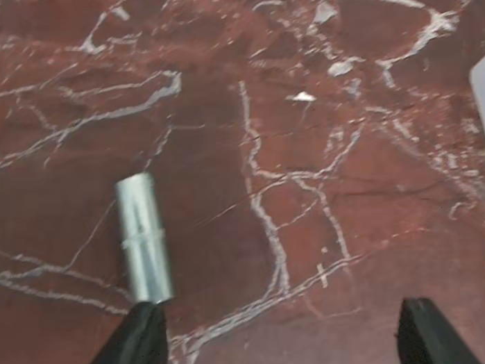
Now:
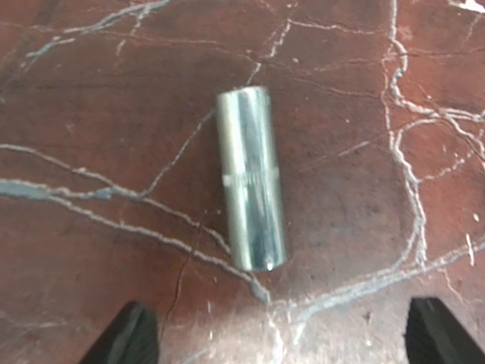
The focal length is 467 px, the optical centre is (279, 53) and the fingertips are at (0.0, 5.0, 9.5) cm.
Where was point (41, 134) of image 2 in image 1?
out of view
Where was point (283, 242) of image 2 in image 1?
[172, 287]
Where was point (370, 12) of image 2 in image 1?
[229, 112]
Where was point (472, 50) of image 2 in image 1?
[307, 127]
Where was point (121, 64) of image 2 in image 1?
[47, 175]
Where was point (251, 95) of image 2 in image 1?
[139, 179]
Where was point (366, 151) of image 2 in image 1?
[234, 211]
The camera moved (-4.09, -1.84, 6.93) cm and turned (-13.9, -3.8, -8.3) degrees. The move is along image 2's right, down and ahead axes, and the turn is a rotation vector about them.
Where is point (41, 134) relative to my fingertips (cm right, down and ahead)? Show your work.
Match in image 1: out of view, so can't triangulate
Estimated depth ~ 13.6 cm
Right of the camera ~ -7.0 cm
Down from the camera ~ 2.2 cm
Offset = (right, down, depth) - fingertips = (-7.0, 2.2, 13.6) - (0.0, 5.0, 9.5) = (-7.0, -2.8, 4.1) cm
Is that point where the fingertips would close? no
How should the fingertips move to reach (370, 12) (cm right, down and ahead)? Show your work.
Match in image 1: (229, 112)
Lens distortion: small
Corrected for the turn = (229, 112) rotated by (13.9, 3.8, 8.3) degrees = (260, -7)
Parallax in x = 260 - 370 = -110 px
Pixels from centre = 260 - 279 = -19 px
Depth = (focal length * move right - pixels from centre * move ahead) / parallax = (467 * (-4.09) - (-19) * 6.93) / (-110) = (-1910.03 - (-131.67)) / (-110) = -1778.36 / (-110) = 16.2 cm
Right of the camera = (x - centre x) * depth / focal length = (370 - 279) * 16.2 / 467 = 3.2 cm
Down from the camera = (y - centre y) * depth / focal length = (12 - 53) * 16.2 / 467 = -1.4 cm
Offset = (right, down, depth) - fingertips = (3.2, -1.4, 16.2) - (0.0, 5.0, 9.5) = (3.2, -6.4, 6.7) cm
Is that point where the fingertips would close? no
